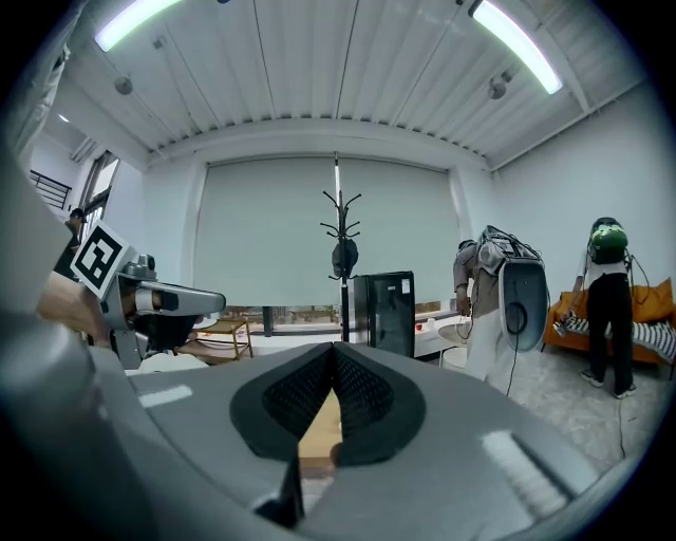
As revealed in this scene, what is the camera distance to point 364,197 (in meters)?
1.72

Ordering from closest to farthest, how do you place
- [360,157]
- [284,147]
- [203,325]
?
[203,325] < [284,147] < [360,157]

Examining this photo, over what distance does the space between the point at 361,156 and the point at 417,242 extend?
49.50 inches

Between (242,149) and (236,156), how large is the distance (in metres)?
0.15

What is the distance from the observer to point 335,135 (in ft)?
4.94

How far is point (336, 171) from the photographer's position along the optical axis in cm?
171.6

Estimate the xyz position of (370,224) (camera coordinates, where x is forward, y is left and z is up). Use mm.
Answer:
(1688, -384, 422)

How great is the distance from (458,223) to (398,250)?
3.467ft

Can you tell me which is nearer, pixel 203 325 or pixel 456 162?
pixel 203 325

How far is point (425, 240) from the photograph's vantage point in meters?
1.74

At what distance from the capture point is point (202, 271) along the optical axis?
1.47 m

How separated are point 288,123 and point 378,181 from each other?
1.25 m

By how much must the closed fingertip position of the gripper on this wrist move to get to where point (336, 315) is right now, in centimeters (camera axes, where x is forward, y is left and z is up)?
(157.2, -2.1, -51.7)

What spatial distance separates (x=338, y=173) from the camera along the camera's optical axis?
1.72 metres

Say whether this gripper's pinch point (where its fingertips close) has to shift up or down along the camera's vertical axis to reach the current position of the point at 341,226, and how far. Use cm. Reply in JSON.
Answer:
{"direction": "up", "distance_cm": 32.5}

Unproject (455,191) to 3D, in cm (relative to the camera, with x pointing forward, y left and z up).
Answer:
(179.3, -168.2, 99.5)

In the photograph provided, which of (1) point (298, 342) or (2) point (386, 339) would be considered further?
(1) point (298, 342)

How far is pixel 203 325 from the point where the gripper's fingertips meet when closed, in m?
1.45

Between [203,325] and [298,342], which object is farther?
[298,342]

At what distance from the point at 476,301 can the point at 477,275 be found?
15.3cm

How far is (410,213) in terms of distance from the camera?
5.740 feet

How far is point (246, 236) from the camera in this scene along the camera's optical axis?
1.55 meters

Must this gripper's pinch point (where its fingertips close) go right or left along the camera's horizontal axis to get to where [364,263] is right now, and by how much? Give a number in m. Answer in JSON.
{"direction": "right", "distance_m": 0.319}

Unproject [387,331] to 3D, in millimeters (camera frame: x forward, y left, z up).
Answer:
(1049, -370, -485)

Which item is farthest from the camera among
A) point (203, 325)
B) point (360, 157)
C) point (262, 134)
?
point (360, 157)

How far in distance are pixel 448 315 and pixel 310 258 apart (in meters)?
1.89

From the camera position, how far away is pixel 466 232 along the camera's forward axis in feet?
5.57
